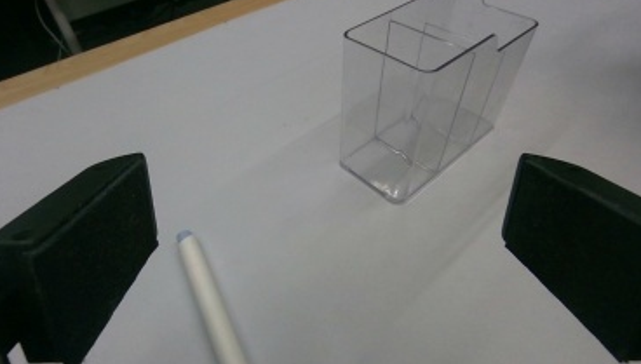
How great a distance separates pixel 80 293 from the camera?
64 millimetres

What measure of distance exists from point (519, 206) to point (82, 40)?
236.4 cm

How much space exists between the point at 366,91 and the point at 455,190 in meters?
0.101

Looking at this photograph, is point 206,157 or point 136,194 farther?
point 206,157

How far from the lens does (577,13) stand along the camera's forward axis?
0.460 meters

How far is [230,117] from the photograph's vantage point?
1.102 feet

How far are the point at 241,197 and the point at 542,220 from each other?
0.703 feet

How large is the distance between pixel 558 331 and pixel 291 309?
141 mm

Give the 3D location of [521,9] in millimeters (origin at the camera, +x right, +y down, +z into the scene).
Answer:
(245, -211, 472)

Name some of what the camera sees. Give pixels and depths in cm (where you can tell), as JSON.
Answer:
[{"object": "clear plastic holder", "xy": [434, 107]}, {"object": "white pen", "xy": [215, 316], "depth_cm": 20.0}]

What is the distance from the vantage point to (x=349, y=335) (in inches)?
7.94

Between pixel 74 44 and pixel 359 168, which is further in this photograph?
pixel 74 44

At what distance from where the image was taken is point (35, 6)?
1488 millimetres

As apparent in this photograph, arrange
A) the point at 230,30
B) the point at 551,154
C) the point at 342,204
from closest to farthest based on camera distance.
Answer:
the point at 342,204
the point at 551,154
the point at 230,30

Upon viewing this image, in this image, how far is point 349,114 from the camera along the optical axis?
25.1 cm

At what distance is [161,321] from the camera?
207 mm

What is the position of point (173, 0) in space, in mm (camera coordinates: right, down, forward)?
(-865, -1063, 2177)

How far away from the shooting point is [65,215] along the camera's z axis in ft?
0.201
